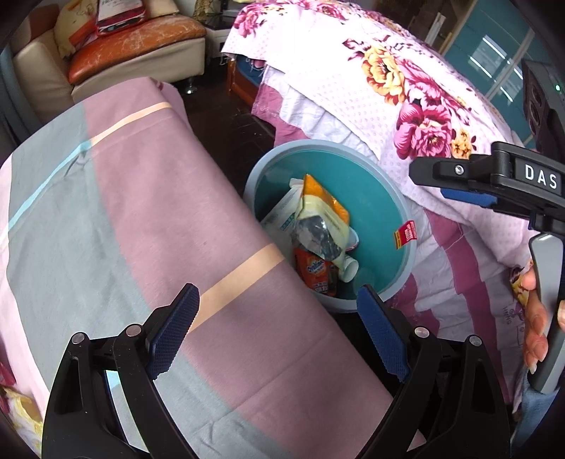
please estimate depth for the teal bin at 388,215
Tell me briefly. Maybe 307 mm.
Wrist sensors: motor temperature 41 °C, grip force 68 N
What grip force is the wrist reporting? 68 N
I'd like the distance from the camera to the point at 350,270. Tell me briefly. About 352 mm from the camera.
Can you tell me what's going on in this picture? A black gripper is held over a striped ironing board, with a teal bin of packages and bottles beside a floral-covered bed and a leather-cushioned seat in the background.
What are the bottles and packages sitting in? A round teal bin
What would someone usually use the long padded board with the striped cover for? Ironing clothes
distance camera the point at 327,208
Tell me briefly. Approximately 315 mm.
